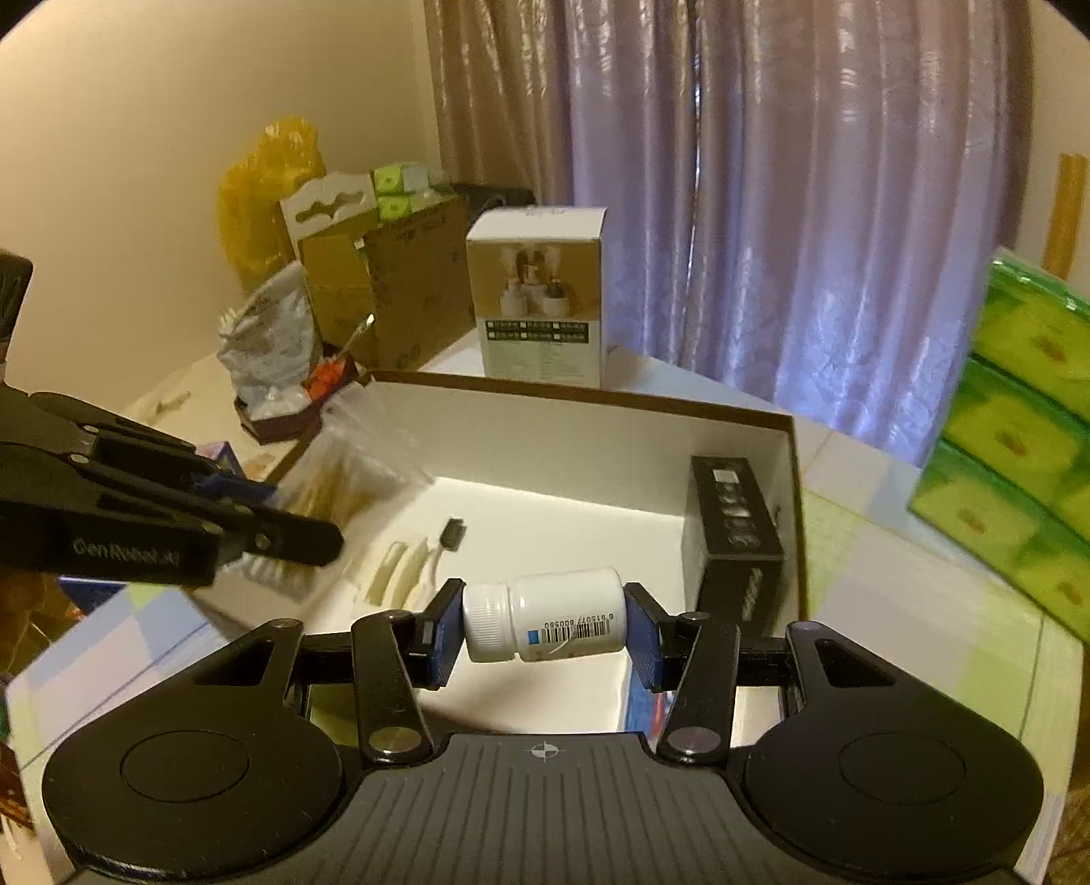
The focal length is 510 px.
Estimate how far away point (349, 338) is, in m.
1.197
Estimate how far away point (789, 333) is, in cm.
128.3
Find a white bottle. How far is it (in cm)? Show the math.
Location: (569, 613)
Edge pixels: (539, 575), (549, 660)
Size in pixels = √((549 − 539)² + (660 − 575)²) = 86 px
Actual size ≈ 2.3 cm
Distance from the camera = focal length × actual size / size in pixels = 510 × 2.3 / 86 = 13.6 cm
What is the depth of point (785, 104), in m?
0.891
